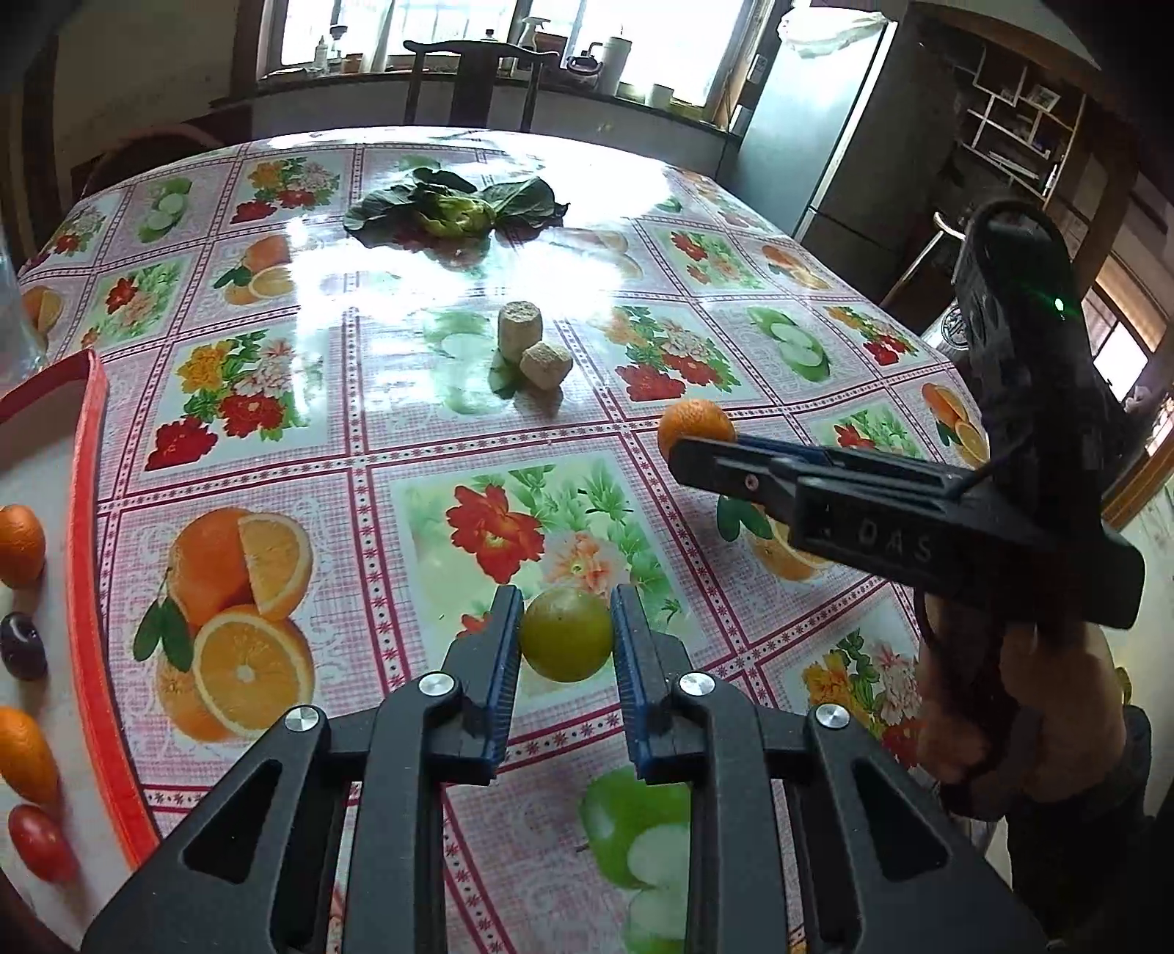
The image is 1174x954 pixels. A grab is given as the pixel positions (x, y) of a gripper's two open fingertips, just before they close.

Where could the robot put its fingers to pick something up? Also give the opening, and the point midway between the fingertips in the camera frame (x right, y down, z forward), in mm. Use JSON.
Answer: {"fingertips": [[508, 385], [578, 369]], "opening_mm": 41, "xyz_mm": [-10, -52, 221]}

